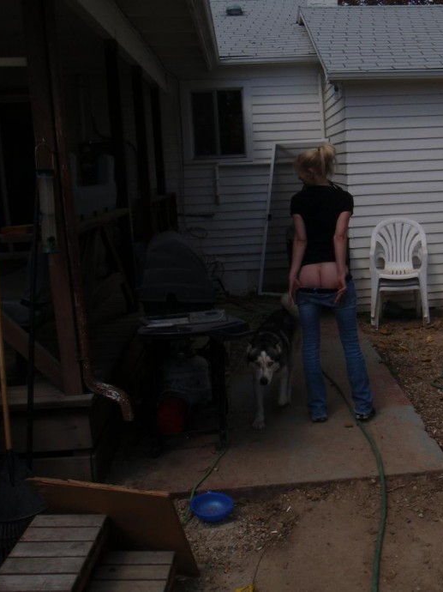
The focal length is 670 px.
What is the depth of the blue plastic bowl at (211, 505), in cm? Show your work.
Edge pixels: (189, 507), (234, 507)
Actual size ≈ 22.9 cm
Apparent size = 234 - 189 = 45 px
Depth = focal length * actual size / apparent size = 670 * 22.9 / 45 = 341.0 cm
